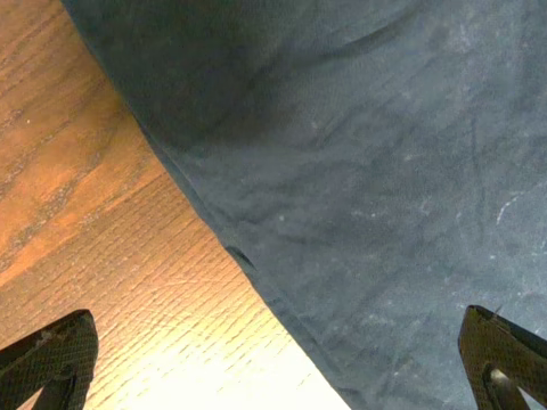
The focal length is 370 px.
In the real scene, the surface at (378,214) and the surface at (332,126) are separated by 5.6 cm, point to point.
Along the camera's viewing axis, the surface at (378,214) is 21.0 cm out.
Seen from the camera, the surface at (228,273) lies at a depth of 20.4 cm.
